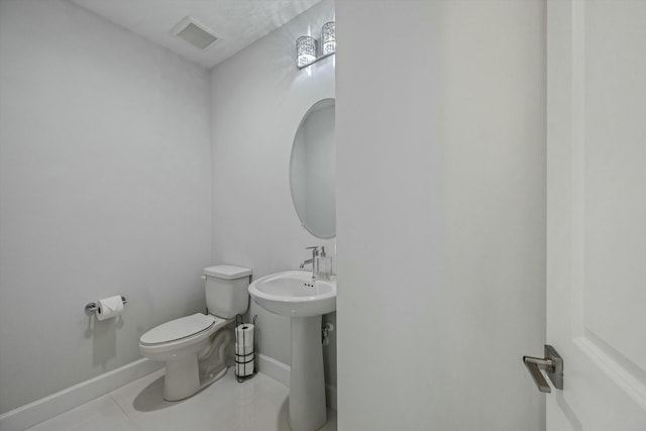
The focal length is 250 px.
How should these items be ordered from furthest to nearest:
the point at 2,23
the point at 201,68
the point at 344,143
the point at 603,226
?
the point at 201,68 > the point at 2,23 > the point at 344,143 > the point at 603,226

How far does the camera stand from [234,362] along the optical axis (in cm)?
214

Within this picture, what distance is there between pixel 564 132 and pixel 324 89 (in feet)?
4.76

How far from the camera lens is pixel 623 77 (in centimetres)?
31

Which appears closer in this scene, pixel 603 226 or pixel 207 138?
pixel 603 226

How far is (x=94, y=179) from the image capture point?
5.78ft

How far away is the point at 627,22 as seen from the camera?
30cm

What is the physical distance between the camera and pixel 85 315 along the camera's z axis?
1703 millimetres

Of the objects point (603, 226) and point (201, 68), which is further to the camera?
point (201, 68)

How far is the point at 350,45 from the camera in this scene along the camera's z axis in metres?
0.98

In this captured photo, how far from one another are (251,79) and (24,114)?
1.42m

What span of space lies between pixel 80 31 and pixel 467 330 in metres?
2.76

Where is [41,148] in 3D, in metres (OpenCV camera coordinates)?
(-1.74, -0.41, 1.57)

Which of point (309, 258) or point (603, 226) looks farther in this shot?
point (309, 258)

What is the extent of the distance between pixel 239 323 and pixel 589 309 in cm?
221

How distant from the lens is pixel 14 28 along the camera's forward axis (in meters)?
1.48

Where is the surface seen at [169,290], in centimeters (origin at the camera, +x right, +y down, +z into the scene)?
(-129, 62, 212)

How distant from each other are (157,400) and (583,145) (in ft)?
7.92

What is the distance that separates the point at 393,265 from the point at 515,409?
0.47 meters

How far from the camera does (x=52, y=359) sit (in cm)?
159

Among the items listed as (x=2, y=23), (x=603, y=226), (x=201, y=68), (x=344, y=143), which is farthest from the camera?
(x=201, y=68)

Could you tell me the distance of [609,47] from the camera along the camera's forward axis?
340 millimetres

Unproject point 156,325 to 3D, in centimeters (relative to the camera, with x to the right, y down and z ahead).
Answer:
(-134, 88, 204)
